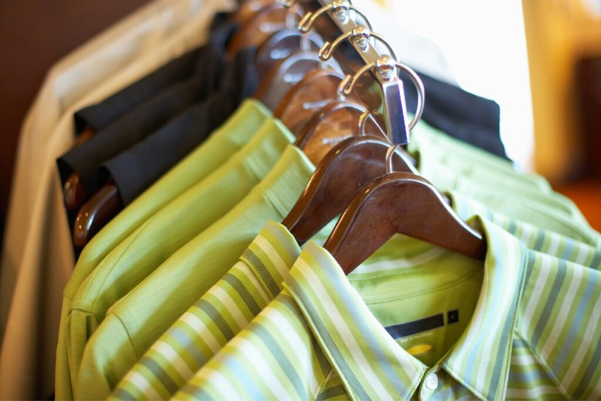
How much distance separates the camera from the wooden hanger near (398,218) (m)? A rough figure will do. Approximately 0.76 m.
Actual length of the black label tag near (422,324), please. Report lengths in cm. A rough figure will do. around 7 cm
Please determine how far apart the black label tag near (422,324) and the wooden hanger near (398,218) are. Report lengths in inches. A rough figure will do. 5 in
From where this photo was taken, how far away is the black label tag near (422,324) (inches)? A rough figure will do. 32 in from the camera.
